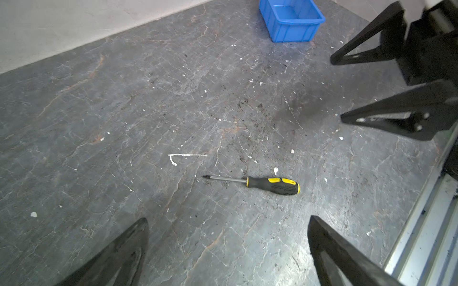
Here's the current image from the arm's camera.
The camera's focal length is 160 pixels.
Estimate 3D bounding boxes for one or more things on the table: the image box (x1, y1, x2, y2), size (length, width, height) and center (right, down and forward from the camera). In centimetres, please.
- black yellow screwdriver: [203, 175, 300, 195]; [15.6, 2.2, 2.6]; [3.7, 5.9, 27.2] cm

